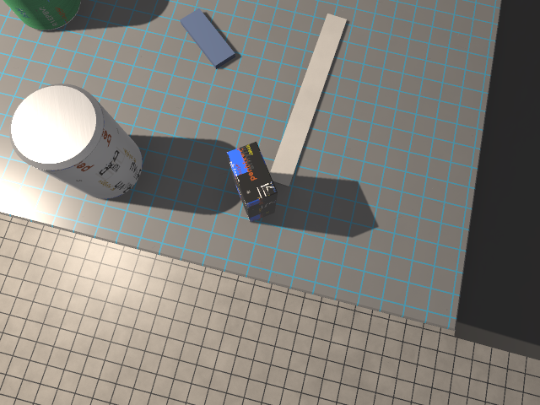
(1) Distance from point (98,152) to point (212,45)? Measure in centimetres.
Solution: Approx. 19.9 centimeters
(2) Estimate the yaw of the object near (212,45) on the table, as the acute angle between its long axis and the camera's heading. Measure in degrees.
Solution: Approx. 41°
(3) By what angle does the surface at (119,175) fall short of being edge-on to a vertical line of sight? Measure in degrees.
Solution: Approx. 0°
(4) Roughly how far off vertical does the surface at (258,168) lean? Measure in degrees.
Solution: Approx. 90°
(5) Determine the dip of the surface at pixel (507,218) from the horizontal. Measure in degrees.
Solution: Approx. 90°
